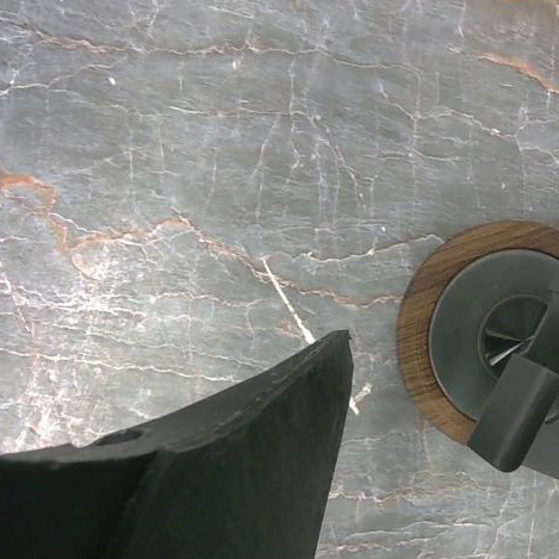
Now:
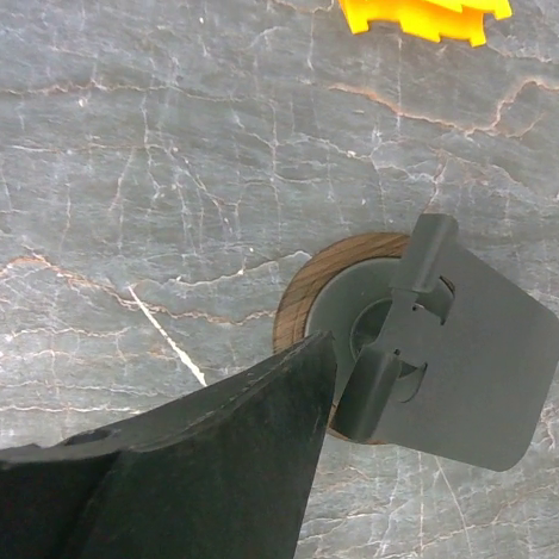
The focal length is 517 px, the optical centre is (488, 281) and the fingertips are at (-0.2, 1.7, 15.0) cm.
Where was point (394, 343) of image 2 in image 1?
[546, 354]
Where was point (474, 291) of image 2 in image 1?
out of view
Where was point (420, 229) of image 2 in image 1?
out of view
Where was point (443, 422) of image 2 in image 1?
out of view
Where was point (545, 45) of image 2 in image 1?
out of view
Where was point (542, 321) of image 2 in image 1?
out of view
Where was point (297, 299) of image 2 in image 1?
[425, 287]
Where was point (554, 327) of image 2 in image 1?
out of view
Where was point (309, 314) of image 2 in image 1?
[436, 304]
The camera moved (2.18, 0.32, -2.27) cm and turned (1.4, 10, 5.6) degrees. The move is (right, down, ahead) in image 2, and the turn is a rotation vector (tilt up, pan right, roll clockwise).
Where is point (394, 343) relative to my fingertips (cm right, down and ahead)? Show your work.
Match in image 1: (546, 354)
Lens distortion: small
With the camera's turn undone = (546, 354) rotated by (-1.4, -10, -5.6) degrees = (463, 365)
Shift in x = 463 - 394 = 69 px
Pixels from centre = 463 - 488 = -25 px
Depth = (focal length × move right - pixels from centre × move ahead) / shift = (517 × 2.18 - (-25) × (-2.27)) / 69 = (1127.06 - 56.75) / 69 = 1070.31 / 69 = 15.5 cm
Right of the camera = (x - centre x) × depth / focal length = (394 - 488) × 15.5 / 517 = -2.8 cm
Down from the camera = (y - centre y) × depth / focal length = (343 - 281) × 15.5 / 517 = 1.9 cm
From the fingertips = (right, down, depth) - fingertips = (-2.8, 1.9, 15.5) - (-0.2, 1.7, 15.0) = (-2.6, 0.2, 0.5) cm
Would closing now pinch that exact spot? maybe
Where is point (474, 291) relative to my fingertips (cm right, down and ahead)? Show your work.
Match in image 1: out of view, so can't triangulate
Depth by eye ≈ 18.2 cm
Right of the camera = (x - centre x) × depth / focal length = (474 - 488) × 18.2 / 517 = -0.5 cm
Down from the camera = (y - centre y) × depth / focal length = (291 - 281) × 18.2 / 517 = 0.4 cm
From the fingertips = (right, down, depth) - fingertips = (-0.5, 0.4, 18.2) - (-0.2, 1.7, 15.0) = (-0.3, -1.3, 3.2) cm
Would closing now pinch that exact spot? no
